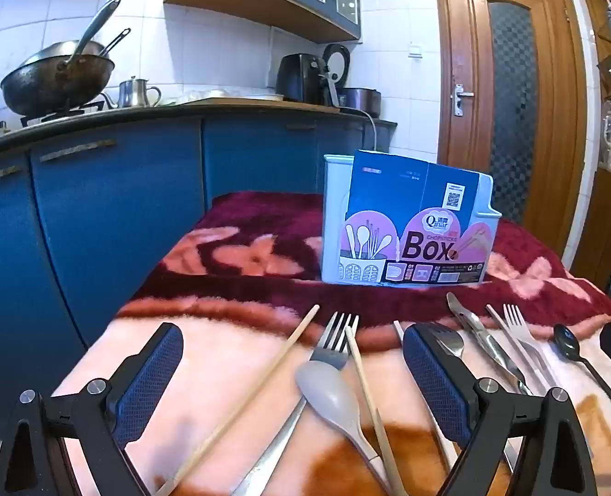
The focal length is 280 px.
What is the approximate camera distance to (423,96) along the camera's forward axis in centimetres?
131.2

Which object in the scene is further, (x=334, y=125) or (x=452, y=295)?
(x=334, y=125)

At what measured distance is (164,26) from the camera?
2.470 feet

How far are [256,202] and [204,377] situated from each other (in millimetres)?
376

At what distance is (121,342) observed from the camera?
0.17 metres

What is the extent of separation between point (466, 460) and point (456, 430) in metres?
0.02

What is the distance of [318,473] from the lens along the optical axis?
0.341 ft

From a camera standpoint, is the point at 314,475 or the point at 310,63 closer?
the point at 314,475

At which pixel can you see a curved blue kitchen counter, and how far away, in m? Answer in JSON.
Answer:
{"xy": [118, 189], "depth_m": 0.444}

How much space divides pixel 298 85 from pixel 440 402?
1.28 meters

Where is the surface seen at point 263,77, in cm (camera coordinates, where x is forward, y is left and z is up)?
(125.3, 20.6, 86.8)

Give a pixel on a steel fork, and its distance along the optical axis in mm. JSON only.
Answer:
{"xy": [284, 428], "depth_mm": 128}

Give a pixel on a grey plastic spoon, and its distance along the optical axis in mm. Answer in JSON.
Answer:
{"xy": [339, 401], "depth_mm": 141}

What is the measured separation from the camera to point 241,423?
12.9cm

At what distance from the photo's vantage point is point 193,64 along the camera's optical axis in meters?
0.93

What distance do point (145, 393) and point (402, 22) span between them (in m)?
1.84

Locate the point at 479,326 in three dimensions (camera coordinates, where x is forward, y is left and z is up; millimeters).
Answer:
(194, -141, -63)

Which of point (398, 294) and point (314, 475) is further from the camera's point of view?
point (398, 294)

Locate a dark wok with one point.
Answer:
[56,81]

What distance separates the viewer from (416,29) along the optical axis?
1.16 metres

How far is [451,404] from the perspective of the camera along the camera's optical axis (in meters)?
0.07

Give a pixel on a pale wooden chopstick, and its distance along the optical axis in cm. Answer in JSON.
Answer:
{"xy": [247, 401], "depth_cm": 14.2}
